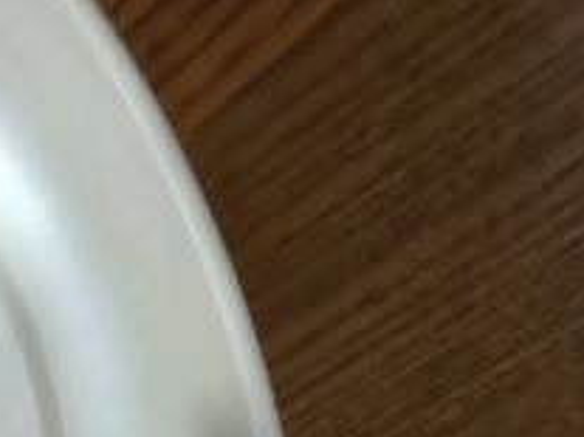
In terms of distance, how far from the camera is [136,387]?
0.116 m

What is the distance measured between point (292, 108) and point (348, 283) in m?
0.023

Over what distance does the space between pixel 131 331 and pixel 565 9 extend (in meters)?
0.064

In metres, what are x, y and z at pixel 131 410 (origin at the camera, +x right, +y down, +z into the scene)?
(-0.021, 0.025, 0.117)

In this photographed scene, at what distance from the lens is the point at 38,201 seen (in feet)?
0.381

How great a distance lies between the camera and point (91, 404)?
118 mm

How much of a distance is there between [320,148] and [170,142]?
0.062 ft

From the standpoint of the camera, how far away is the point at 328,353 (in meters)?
0.119

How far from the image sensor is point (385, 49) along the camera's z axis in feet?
0.381

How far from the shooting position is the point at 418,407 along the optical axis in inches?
4.63

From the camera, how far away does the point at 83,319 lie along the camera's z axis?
117 millimetres

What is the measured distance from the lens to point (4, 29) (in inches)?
4.48

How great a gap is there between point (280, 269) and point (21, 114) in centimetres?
3.9

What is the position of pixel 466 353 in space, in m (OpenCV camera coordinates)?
(0.021, 0.017, 0.116)

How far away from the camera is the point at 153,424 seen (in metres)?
0.116

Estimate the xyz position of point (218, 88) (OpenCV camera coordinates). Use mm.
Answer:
(-10, -16, 119)

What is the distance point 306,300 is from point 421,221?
0.057ft
